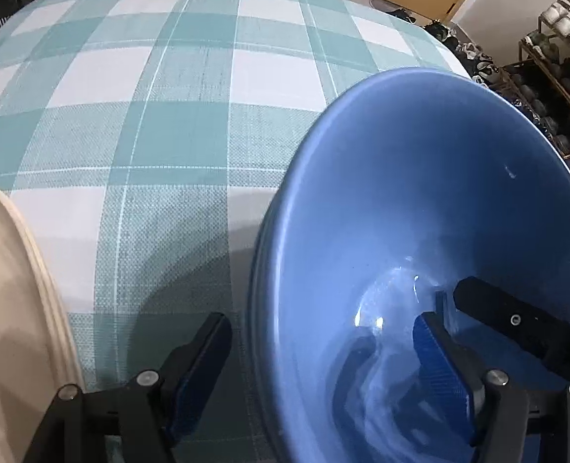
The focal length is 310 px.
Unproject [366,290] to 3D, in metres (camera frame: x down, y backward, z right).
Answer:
(0.027, -0.132, 0.037)

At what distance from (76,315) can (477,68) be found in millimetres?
1975

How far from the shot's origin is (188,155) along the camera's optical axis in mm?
176

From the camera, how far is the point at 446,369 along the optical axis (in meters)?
0.075

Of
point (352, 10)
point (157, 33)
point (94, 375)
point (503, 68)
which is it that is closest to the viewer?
point (94, 375)

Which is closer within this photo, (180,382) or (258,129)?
(180,382)

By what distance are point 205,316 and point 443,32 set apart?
2.005 m

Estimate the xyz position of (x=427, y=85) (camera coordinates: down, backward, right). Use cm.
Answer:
(-5.4, -9.2, 5.0)

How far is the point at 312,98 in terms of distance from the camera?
0.226 metres

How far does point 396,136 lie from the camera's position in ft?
0.334

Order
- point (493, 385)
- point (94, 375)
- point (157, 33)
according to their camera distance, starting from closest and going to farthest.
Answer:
1. point (493, 385)
2. point (94, 375)
3. point (157, 33)

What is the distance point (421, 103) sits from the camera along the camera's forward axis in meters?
0.096

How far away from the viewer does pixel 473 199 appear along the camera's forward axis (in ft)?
0.422

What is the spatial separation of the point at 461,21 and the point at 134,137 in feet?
8.392

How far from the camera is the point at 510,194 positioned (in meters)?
0.120

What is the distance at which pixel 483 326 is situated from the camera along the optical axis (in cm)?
13.2

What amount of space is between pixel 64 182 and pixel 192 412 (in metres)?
0.153

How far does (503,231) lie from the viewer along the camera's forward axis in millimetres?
128

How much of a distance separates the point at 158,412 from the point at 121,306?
8.2cm

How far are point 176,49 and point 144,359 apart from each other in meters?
0.237

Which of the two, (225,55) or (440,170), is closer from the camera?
(440,170)

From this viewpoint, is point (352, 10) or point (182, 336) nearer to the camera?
point (182, 336)

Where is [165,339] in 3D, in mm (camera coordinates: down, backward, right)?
(51, -131, -58)
